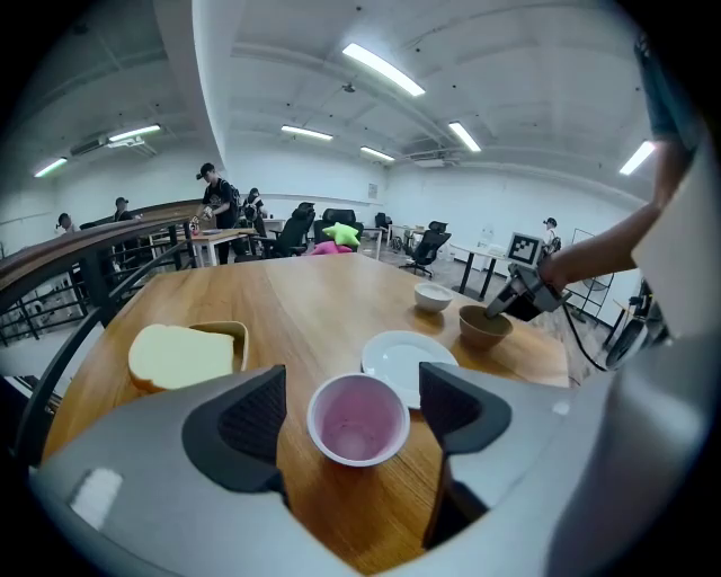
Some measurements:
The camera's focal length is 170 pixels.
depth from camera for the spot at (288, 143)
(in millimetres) 4034
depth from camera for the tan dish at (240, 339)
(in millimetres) 232
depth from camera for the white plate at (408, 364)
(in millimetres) 249
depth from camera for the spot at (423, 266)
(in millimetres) 3436
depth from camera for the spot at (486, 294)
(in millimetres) 2657
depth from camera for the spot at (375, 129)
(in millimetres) 3779
